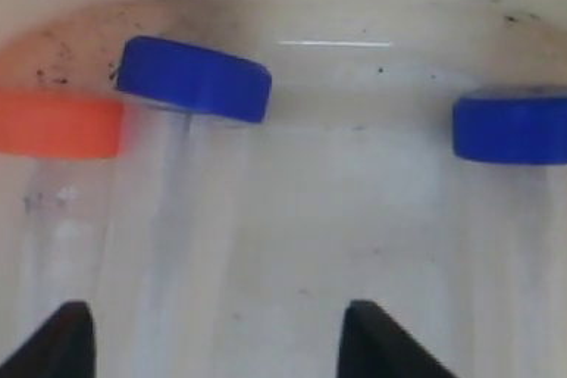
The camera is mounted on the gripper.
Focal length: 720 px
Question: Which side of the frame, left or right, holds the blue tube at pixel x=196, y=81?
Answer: left

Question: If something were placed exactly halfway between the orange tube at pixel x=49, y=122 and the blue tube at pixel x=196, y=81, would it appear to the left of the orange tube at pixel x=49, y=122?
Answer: no

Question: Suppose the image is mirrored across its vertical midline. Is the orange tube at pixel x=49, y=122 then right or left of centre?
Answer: right

